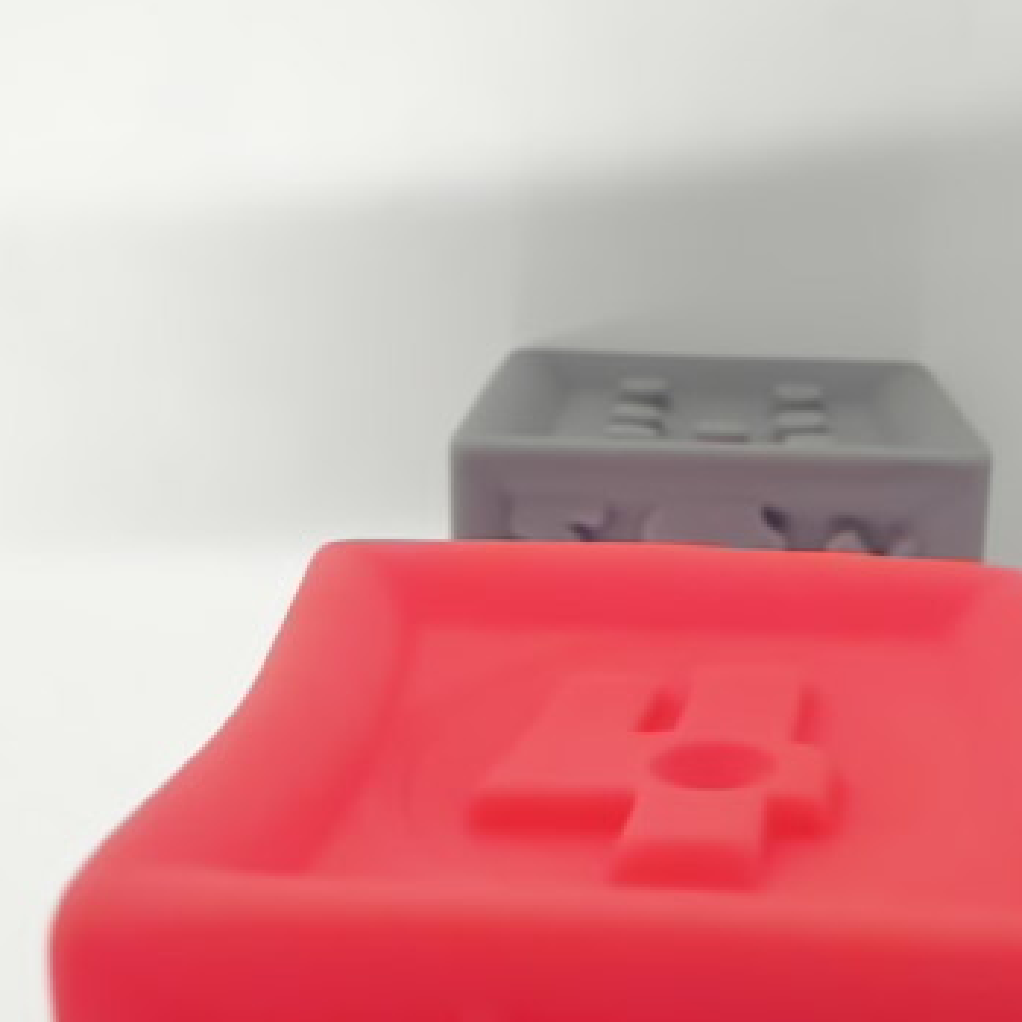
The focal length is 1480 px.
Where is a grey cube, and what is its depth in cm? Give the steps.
Pixel: (748, 452)
Edge pixels: (455, 440), (988, 463)
Size in the image = sqrt((988 - 455)**2 + (463 - 440)**2) = 533 px
Physical size ~ 5.4 cm
Distance from the camera = focal length * physical size / size in the image = 1480 * 5.4 / 533 = 15.0 cm
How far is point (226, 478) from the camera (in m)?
0.202
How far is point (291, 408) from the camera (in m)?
0.199
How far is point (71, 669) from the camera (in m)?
0.211
